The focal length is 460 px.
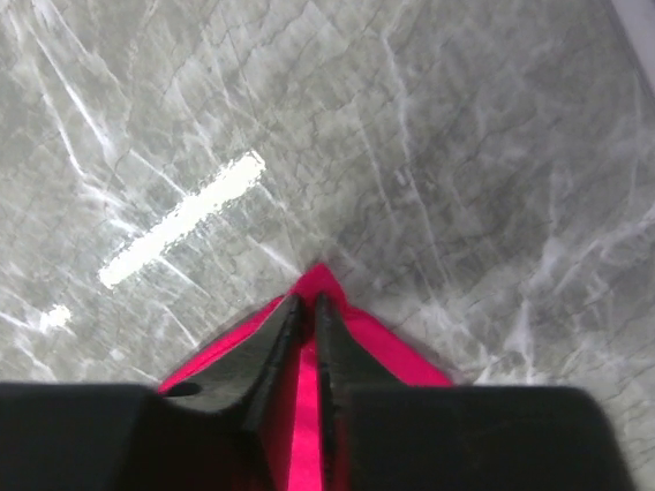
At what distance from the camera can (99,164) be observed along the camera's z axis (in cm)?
14.0

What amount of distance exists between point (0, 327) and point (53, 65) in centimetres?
10.4

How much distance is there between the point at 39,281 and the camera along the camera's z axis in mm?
161

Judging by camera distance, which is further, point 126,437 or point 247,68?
point 247,68

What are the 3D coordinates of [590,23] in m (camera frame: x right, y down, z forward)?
(0.066, -0.055, 0.112)

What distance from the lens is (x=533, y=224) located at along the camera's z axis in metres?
0.134

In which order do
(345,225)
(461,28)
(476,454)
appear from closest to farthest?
(476,454) → (461,28) → (345,225)

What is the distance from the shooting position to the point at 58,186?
0.145 meters

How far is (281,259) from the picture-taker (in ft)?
0.482

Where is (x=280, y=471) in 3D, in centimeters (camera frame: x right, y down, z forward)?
(-0.9, 4.6, 9.1)

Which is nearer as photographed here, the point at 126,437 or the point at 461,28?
the point at 126,437

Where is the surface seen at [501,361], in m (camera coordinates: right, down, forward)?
(0.059, 0.039, 0.153)

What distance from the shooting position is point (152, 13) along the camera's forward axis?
12.2 centimetres

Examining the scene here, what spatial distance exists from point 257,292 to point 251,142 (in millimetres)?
50

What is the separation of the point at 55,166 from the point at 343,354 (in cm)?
11.3

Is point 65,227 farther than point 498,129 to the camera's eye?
Yes

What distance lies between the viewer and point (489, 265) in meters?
0.140

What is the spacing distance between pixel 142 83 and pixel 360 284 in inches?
3.50

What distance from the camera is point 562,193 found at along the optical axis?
0.424 feet

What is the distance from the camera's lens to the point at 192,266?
0.152 metres

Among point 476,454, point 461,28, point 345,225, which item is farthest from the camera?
point 345,225

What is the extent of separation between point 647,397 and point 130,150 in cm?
18.8
